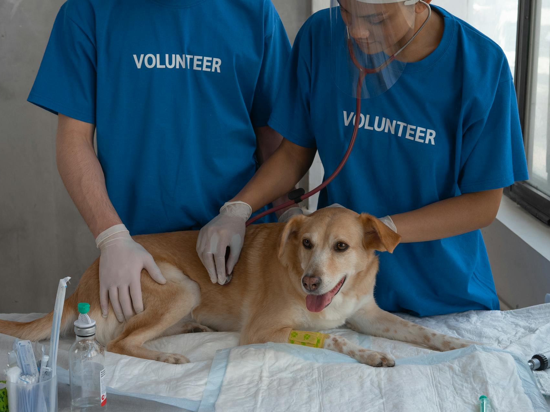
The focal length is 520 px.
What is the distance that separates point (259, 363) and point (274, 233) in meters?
0.61

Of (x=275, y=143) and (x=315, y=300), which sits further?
(x=275, y=143)

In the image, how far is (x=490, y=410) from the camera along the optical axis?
111 centimetres

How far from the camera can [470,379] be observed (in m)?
1.21

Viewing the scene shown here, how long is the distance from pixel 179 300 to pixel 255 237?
0.35m

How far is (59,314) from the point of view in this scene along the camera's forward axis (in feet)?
3.31

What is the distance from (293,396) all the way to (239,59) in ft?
3.61

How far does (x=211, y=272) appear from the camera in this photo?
1.70 metres

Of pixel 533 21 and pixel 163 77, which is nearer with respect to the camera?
pixel 163 77

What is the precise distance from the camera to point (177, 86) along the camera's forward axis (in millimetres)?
1728

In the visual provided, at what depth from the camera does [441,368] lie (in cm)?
126

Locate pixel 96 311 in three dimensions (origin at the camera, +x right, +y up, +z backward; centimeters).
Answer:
(-54, -32, -160)

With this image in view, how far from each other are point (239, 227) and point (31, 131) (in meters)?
1.79

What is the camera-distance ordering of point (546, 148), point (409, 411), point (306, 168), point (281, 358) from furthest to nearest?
point (546, 148) → point (306, 168) → point (281, 358) → point (409, 411)

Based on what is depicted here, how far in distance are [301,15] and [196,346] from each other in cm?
189

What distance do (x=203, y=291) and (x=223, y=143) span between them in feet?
1.70

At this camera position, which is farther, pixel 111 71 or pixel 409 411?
pixel 111 71

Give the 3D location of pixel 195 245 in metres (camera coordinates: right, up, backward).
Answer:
(-0.27, -0.14, -1.79)

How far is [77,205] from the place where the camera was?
5.54 ft

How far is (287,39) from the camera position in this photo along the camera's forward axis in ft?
6.29

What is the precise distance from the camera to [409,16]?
131cm

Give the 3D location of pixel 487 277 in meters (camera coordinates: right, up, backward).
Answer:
(0.72, -0.24, -1.75)

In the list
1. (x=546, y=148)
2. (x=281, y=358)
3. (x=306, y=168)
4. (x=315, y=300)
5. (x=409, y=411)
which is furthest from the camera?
(x=546, y=148)
